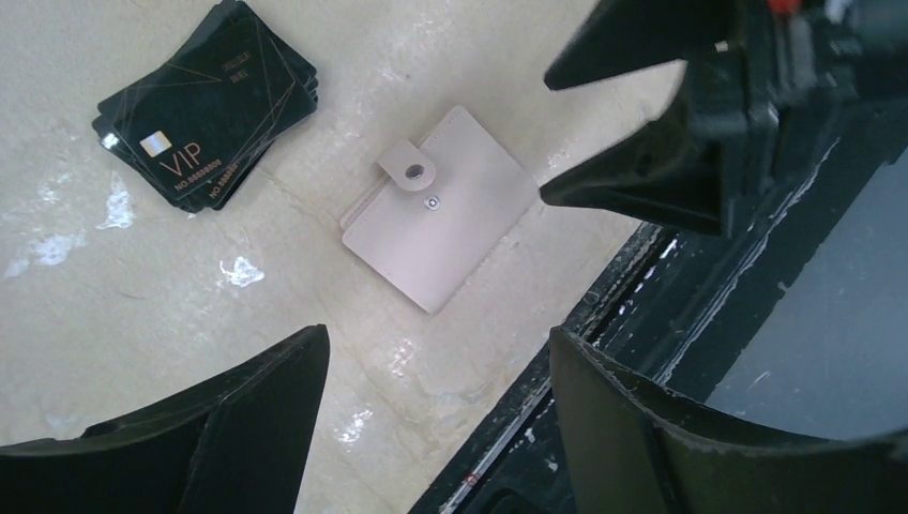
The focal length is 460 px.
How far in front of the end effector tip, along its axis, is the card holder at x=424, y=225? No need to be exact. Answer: Around 12 cm.
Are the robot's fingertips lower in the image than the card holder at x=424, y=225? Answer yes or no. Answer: Yes.
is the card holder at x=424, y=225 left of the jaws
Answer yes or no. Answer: Yes.
